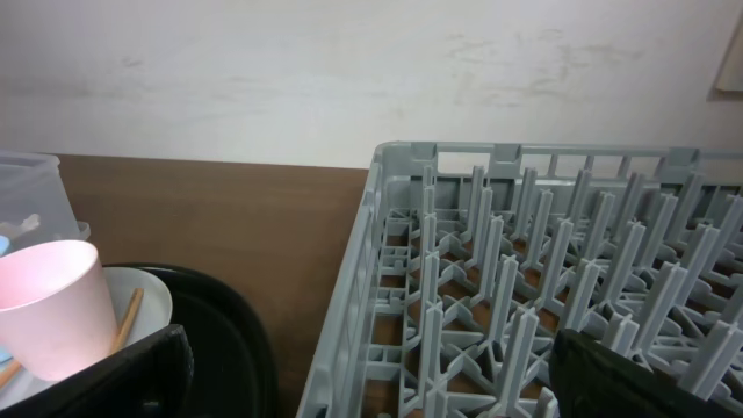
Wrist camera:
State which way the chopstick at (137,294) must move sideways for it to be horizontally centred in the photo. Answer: right
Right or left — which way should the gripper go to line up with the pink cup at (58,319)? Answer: left
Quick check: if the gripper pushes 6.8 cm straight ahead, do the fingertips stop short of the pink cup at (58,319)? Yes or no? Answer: yes
